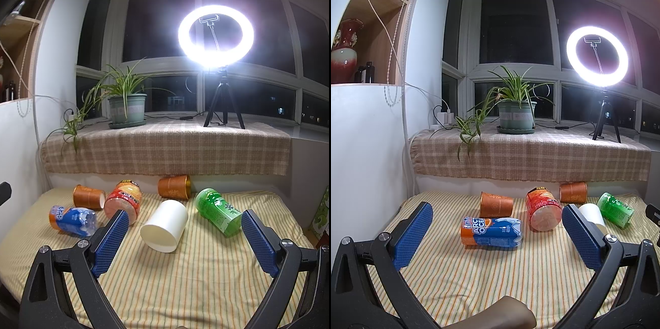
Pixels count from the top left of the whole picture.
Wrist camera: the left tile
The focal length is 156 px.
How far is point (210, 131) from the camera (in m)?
0.422
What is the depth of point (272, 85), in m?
1.031
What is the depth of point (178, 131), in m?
0.421
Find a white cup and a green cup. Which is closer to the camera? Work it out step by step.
White cup: pixel (165, 229), depth ≈ 25.1 cm
Green cup: pixel (218, 212), depth ≈ 31.9 cm
Depths: 25.1 < 31.9
Closer: white cup
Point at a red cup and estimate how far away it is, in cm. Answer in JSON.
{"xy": [123, 202], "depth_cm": 32.0}
